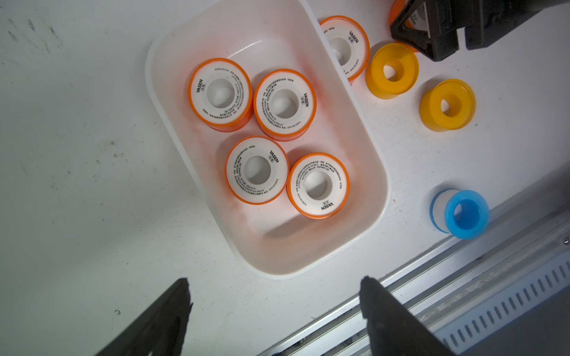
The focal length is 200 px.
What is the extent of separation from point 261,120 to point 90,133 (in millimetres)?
210

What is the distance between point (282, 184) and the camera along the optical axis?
0.221 m

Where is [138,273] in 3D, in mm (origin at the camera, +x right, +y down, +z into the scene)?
(-177, 112, 245)

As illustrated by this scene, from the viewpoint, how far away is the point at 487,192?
257 mm

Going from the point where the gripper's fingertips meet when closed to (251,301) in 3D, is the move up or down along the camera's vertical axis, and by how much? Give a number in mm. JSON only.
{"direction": "down", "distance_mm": 97}

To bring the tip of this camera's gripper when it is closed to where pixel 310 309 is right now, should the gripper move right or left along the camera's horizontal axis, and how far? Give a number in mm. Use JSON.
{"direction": "right", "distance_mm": 35}

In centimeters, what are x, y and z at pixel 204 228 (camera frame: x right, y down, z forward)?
(-9.7, 6.1, 24.7)

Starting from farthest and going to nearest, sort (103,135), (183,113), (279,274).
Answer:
1. (103,135)
2. (183,113)
3. (279,274)

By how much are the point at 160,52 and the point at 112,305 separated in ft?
0.918

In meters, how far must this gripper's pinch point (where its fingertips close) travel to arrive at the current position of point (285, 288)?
0.177

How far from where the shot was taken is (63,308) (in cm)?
24.3

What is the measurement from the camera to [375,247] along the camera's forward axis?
254 mm

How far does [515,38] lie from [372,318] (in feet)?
1.243

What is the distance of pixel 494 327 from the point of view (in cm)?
25.9

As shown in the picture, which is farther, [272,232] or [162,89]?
[272,232]

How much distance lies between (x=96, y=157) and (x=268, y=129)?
0.213 m

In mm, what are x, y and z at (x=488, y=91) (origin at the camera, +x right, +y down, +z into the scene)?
(263, -101, 254)

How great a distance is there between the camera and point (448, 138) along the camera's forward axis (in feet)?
0.831

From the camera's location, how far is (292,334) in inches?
9.95

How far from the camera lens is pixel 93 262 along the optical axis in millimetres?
243

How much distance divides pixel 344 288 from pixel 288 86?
0.240 meters

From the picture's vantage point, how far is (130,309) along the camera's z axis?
24.5cm

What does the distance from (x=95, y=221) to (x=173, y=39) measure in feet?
0.721

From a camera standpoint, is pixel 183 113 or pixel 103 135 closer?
pixel 183 113

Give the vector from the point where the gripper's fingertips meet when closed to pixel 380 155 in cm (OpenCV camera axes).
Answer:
(9.1, -6.8, 8.9)

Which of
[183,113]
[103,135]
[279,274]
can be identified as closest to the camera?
[279,274]

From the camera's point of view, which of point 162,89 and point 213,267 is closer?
point 162,89
